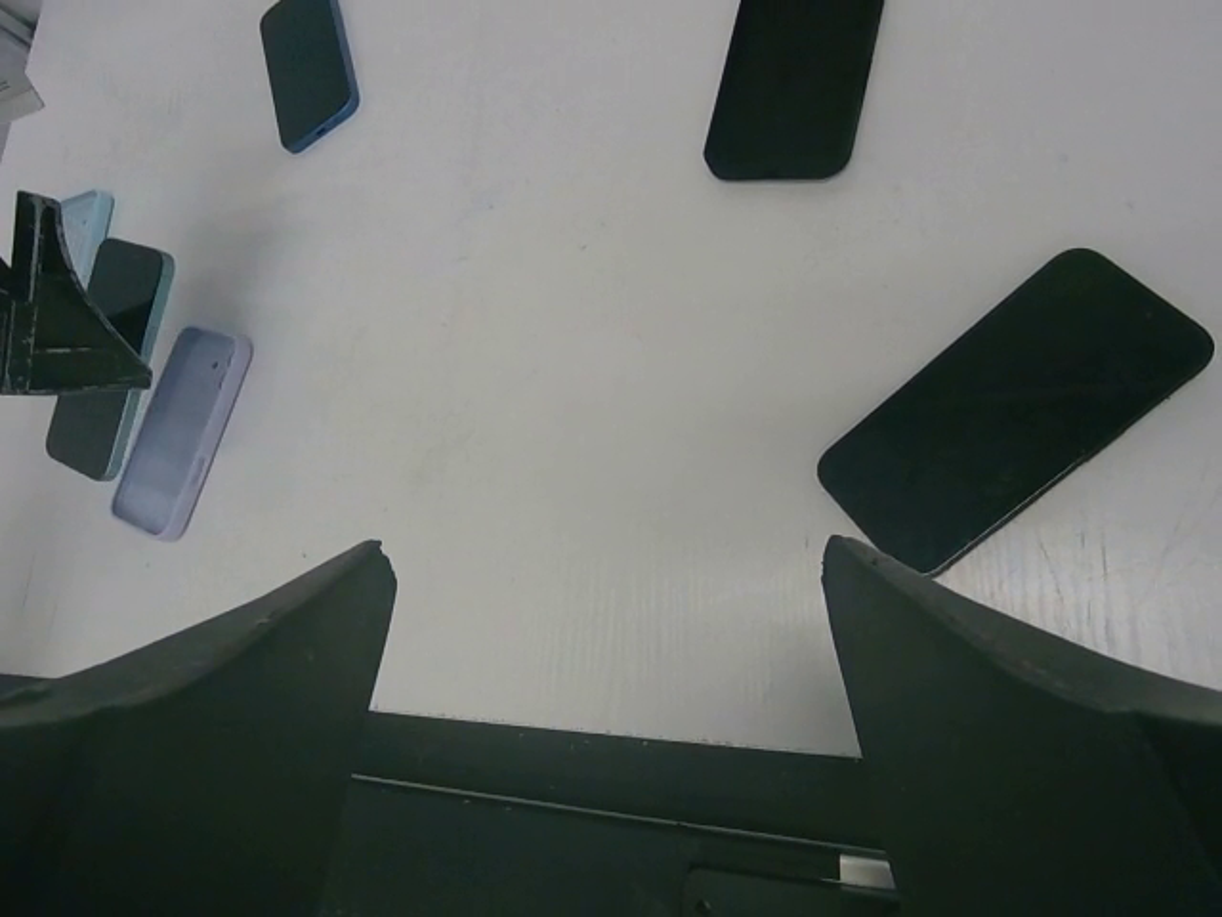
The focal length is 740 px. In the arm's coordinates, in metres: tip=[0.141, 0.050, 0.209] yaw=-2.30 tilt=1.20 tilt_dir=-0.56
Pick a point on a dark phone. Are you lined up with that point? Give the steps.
Dark phone: pixel (795, 77)
Where the gripper would land if lowered vertically: (791, 614)
Gap right in the image: about 0.023 m
Gap up in the image: about 0.276 m
Image right, in the arm's axes = (cos(yaw), sin(yaw)) = (cos(-2.30), sin(-2.30)) = (-0.666, -0.746)
Image up, in the arm's axes = (-sin(yaw), cos(yaw)) = (0.746, -0.666)
Move = gap right * image right + gap up * image up = 0.023 * (-0.666, -0.746) + 0.276 * (0.746, -0.666) = (0.191, -0.201) m
Goal = tip + move = (0.141, 0.050) + (0.191, -0.201) = (0.332, -0.151) m
Distance to move = sqrt(0.191^2 + (-0.201)^2) = 0.277 m
Lined up (within 0.02 m)? 0.277 >= 0.02, so no
